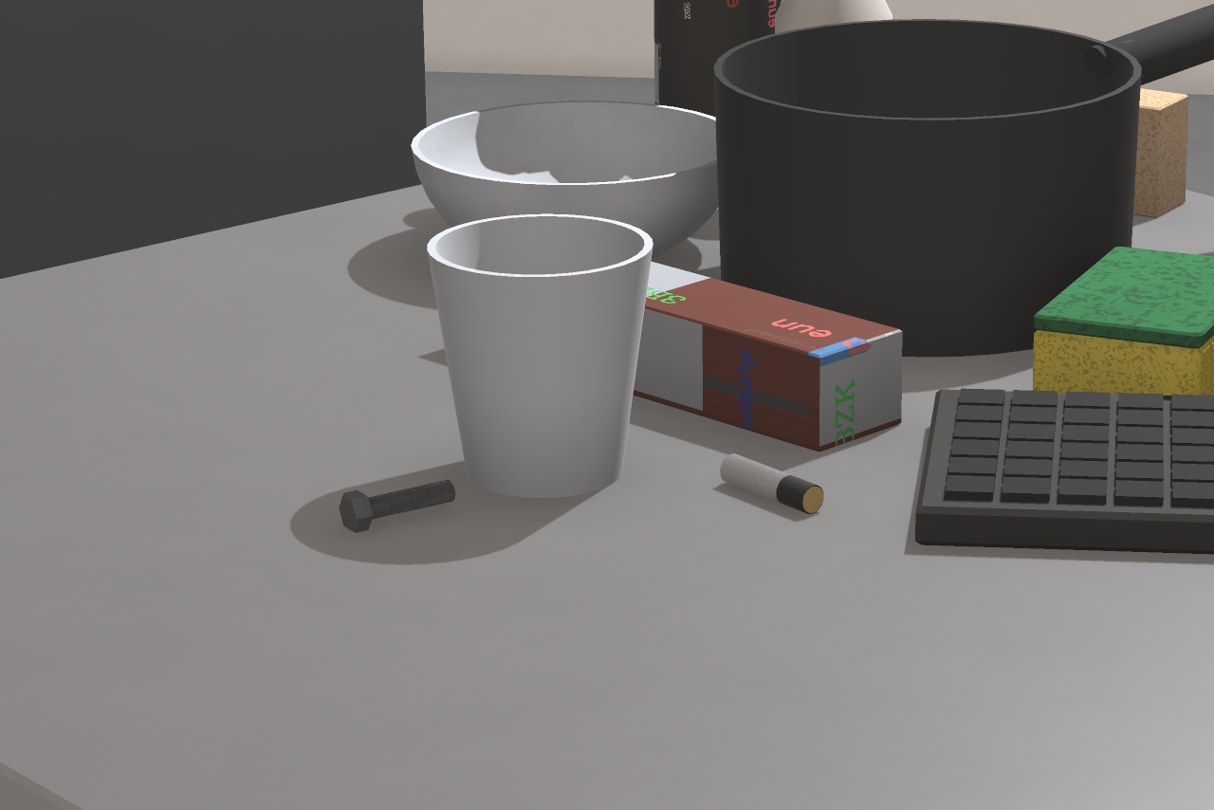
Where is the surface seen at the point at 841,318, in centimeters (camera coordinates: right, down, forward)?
(8.6, -3.2, 147.7)

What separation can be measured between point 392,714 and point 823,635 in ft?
0.48

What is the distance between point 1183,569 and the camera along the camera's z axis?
133.0 cm

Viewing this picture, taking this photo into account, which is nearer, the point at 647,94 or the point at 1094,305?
the point at 1094,305

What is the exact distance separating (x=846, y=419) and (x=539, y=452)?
0.407 feet

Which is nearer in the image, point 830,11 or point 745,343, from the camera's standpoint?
point 745,343

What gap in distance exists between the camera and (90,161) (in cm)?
209.3

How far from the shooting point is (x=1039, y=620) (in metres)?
1.29

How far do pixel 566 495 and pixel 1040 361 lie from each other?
0.20m

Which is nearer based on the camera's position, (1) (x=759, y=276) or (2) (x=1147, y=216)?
(1) (x=759, y=276)

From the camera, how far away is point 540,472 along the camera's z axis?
4.595 ft

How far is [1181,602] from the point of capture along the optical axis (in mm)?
1301

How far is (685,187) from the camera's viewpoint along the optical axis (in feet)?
5.35

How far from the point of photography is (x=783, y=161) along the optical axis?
155.0 cm

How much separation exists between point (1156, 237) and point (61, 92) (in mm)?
639

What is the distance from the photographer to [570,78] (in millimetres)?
5383

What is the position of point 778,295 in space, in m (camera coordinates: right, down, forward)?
(0.067, -0.043, 1.572)

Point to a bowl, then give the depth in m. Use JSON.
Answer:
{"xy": [575, 157], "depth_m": 1.742}

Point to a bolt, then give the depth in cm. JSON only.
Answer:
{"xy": [391, 503], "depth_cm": 137.9}
